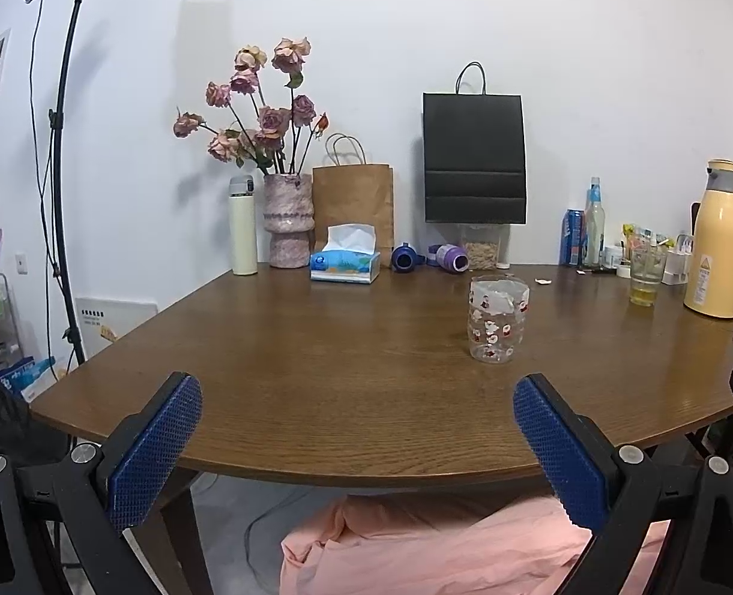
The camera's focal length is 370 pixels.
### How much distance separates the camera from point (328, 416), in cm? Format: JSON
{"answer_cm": 32.6}

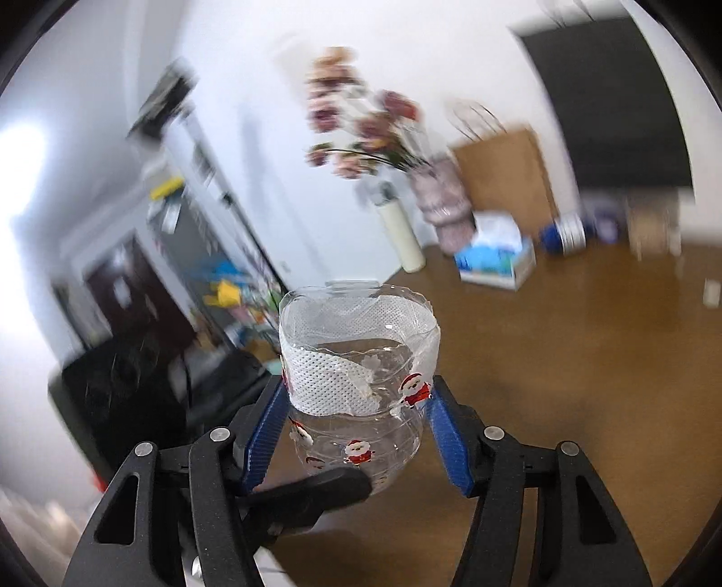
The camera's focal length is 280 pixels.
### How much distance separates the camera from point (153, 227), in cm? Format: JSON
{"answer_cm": 208.8}

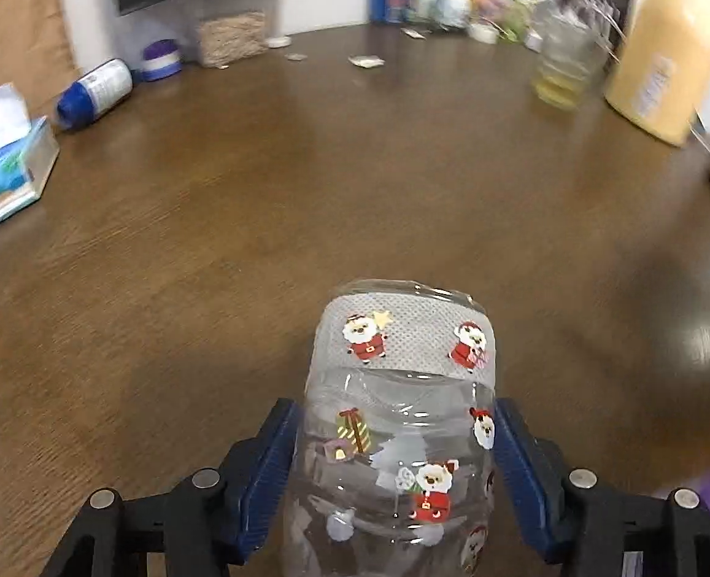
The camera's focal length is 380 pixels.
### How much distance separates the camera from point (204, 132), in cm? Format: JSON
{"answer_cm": 31.0}

